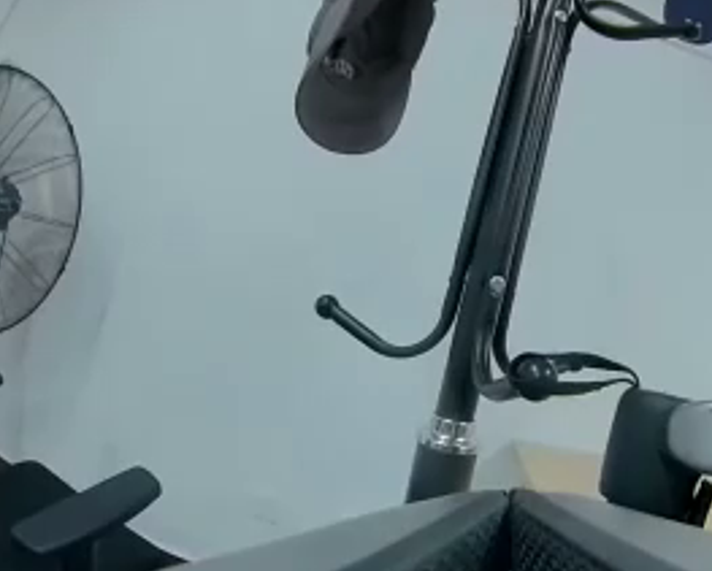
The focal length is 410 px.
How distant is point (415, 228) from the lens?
1213 mm

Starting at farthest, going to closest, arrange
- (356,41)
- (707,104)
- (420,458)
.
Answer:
1. (707,104)
2. (356,41)
3. (420,458)

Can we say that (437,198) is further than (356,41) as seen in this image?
Yes

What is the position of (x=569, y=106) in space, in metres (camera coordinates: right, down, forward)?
(0.665, -0.608, 1.162)

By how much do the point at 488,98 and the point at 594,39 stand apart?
19.56 inches

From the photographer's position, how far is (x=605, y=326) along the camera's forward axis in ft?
3.467

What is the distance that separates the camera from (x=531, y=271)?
1.130 m

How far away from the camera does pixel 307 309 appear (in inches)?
49.71

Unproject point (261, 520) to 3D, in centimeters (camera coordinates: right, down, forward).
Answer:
(-33.2, 72.1, 124.7)

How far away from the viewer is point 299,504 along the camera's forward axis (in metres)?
1.219

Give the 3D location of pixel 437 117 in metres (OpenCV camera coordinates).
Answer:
(0.232, -0.533, 1.241)

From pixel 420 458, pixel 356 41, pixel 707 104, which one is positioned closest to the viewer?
pixel 420 458

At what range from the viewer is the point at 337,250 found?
1.262 meters

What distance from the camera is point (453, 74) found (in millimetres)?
1251

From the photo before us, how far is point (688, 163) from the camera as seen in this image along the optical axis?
104.0 cm

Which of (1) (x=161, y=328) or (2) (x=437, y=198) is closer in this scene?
(2) (x=437, y=198)

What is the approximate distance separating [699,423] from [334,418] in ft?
3.861

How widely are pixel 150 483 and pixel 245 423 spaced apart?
61.8cm

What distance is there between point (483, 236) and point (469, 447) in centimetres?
16.7

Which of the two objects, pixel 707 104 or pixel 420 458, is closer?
pixel 420 458

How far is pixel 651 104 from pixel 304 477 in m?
1.679

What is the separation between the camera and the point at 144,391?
1385mm

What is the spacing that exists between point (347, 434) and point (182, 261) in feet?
2.485
